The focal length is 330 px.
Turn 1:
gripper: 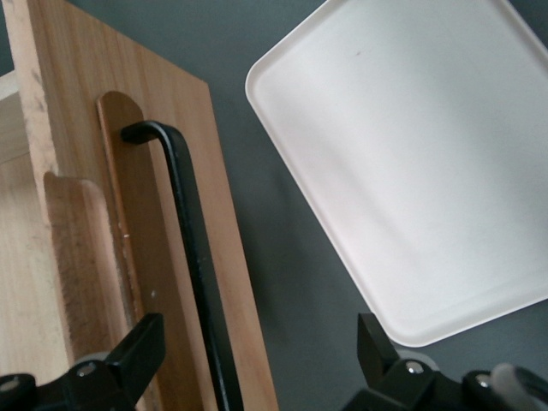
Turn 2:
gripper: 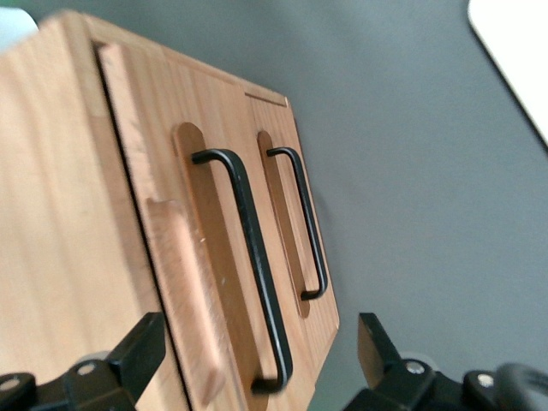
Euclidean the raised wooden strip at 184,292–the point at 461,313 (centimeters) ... 38.5
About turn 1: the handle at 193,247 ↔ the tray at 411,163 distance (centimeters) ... 29.1
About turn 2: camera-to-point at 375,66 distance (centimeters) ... 41.2
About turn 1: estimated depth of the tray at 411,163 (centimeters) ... 36.2
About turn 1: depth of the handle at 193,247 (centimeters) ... 14.6
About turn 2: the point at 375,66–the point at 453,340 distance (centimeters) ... 37.1
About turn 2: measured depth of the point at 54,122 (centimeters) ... 17.3
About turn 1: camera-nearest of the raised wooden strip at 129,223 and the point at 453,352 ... raised wooden strip at 129,223
